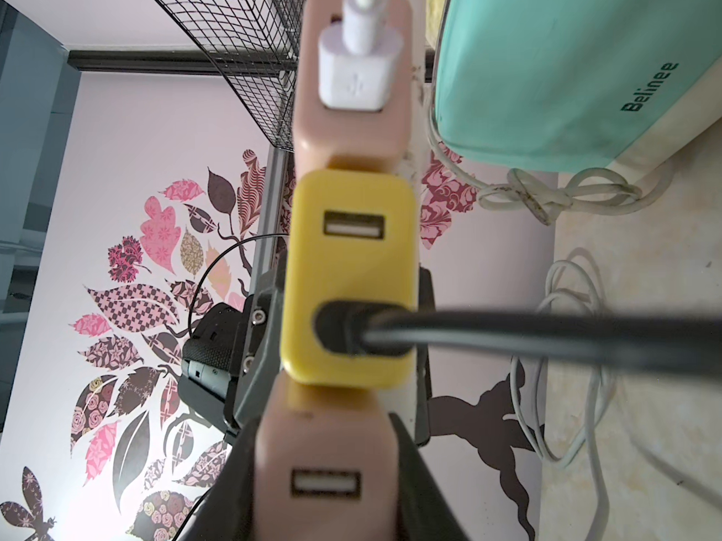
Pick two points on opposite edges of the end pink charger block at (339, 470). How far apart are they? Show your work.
Real size ≈ 2.5 cm
Endpoints: (254, 470), (398, 471)
Apparent size = √((398 - 254)² + (471 - 470)²) = 144 px
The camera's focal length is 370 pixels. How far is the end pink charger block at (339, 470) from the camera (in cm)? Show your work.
Distance from the camera = focal length · real size / apparent size = 370 · 2.5 / 144 = 6.4 cm
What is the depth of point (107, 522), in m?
0.653
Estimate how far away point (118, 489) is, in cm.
65.8
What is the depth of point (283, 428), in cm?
6.6
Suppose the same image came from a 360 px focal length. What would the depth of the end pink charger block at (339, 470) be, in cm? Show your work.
Distance from the camera = focal length · real size / apparent size = 360 · 2.5 / 144 = 6.2 cm
